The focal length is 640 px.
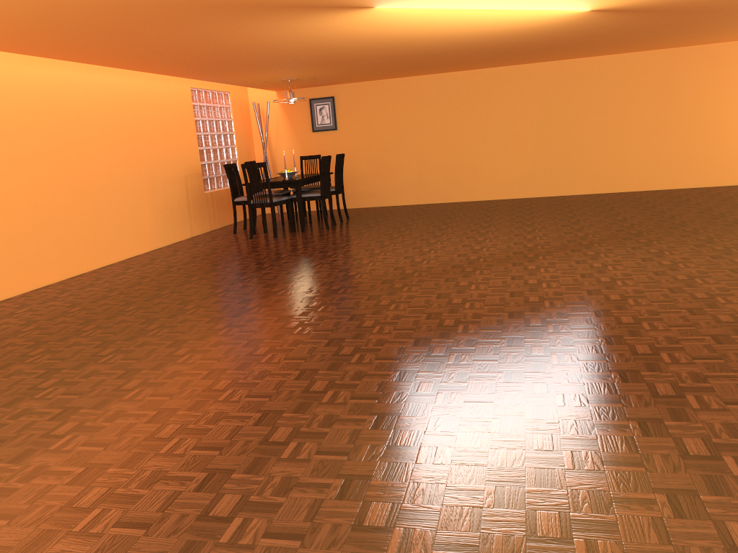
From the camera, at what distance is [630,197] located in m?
7.63

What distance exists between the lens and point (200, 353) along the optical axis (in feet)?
10.1

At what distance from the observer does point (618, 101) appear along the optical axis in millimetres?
8039

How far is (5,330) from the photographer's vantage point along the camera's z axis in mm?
3840

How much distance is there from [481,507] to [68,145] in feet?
16.7

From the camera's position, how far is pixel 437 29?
4.92 m

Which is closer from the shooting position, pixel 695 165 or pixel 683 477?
pixel 683 477

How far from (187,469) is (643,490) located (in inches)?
50.7

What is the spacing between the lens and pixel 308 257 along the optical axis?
5442 millimetres

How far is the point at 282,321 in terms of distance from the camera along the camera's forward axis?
3.50 metres

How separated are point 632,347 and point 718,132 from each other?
21.2 feet

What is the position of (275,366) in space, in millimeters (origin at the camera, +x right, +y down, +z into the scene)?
(-408, 392, 2795)

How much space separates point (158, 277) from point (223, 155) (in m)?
3.61

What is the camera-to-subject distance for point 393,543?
59.2 inches

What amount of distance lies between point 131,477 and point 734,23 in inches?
258

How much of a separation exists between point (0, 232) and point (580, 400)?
4.37m

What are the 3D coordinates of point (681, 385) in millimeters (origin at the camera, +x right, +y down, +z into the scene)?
(1093, 382, 2236)

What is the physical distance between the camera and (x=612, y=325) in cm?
296

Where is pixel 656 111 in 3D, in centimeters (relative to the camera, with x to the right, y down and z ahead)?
(359, -205, 797)

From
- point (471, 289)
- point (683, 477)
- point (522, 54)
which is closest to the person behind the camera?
point (683, 477)

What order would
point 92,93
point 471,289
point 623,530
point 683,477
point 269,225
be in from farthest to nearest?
point 269,225
point 92,93
point 471,289
point 683,477
point 623,530

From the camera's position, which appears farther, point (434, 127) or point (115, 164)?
point (434, 127)
